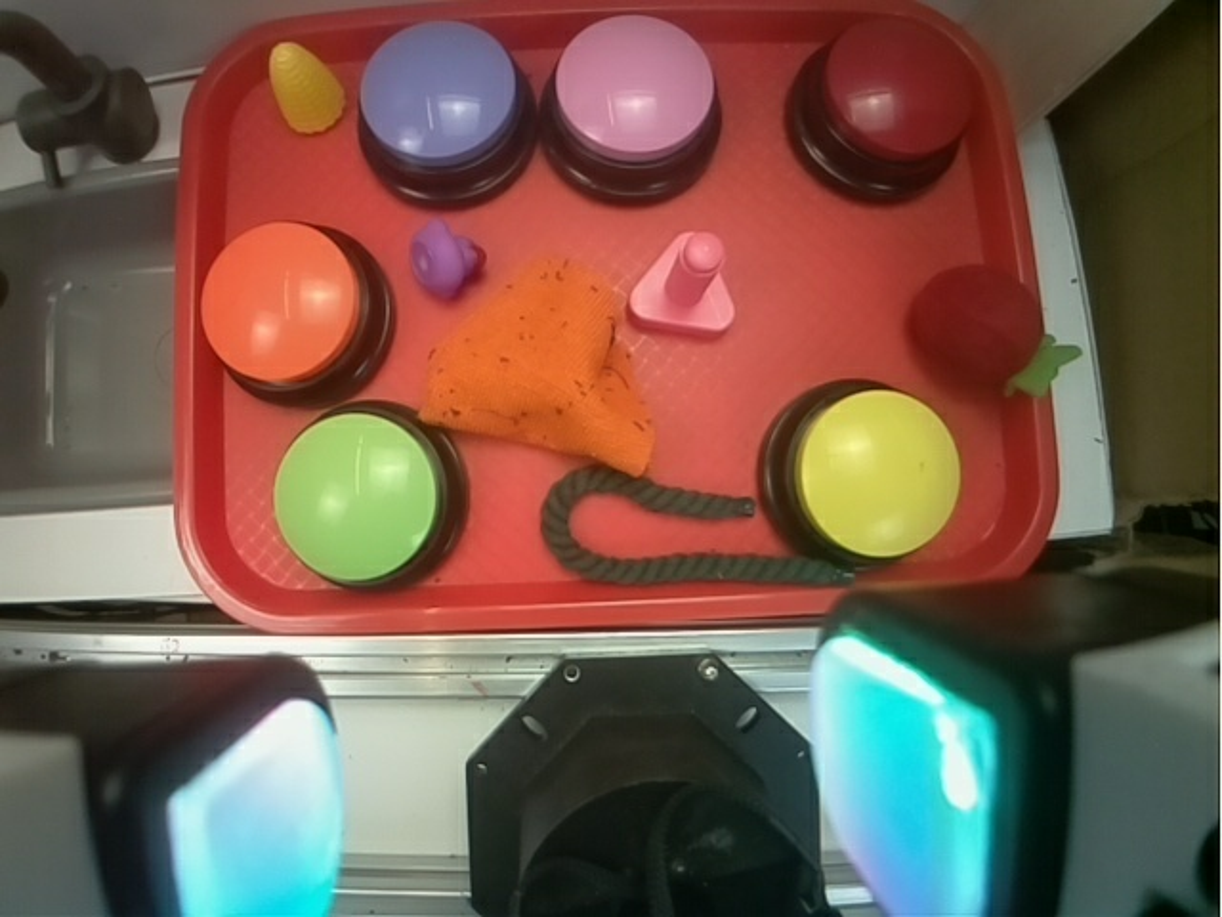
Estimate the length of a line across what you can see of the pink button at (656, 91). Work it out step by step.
Actual size ≈ 7.3 cm
Edges: (554, 91), (715, 91)
Size in the image = 715 − 554 = 161 px
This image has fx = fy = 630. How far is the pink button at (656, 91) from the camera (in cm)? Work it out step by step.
Depth = focal length × actual size / size in the image = 630 × 7.3 / 161 = 28.6 cm
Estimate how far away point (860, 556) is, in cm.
27.6
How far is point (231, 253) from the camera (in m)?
0.274
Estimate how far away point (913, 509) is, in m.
0.259
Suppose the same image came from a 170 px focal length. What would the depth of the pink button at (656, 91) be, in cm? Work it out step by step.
Depth = focal length × actual size / size in the image = 170 × 7.3 / 161 = 7.7 cm
